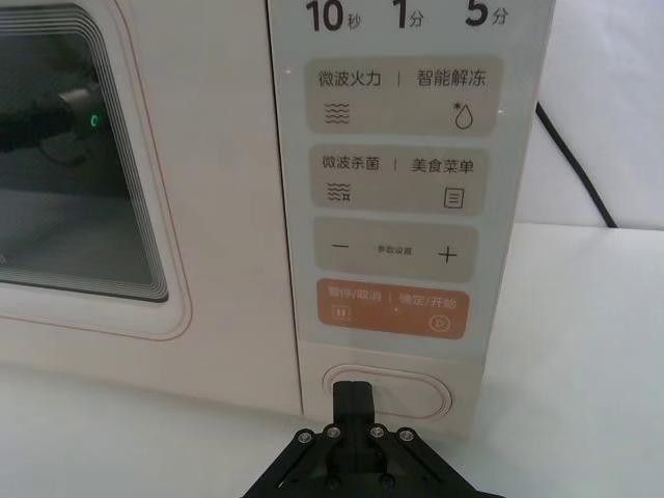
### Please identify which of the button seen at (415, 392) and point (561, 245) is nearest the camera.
The closer one is the button seen at (415, 392).

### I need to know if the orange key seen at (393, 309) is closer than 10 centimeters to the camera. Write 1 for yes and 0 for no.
0

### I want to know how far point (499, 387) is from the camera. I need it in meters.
Looks like 0.238 meters.

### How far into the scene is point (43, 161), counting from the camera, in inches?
The depth is 6.7 inches.

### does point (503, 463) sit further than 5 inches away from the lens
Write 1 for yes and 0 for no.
1

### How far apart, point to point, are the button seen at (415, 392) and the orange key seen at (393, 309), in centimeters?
The distance is about 4.5 centimeters.

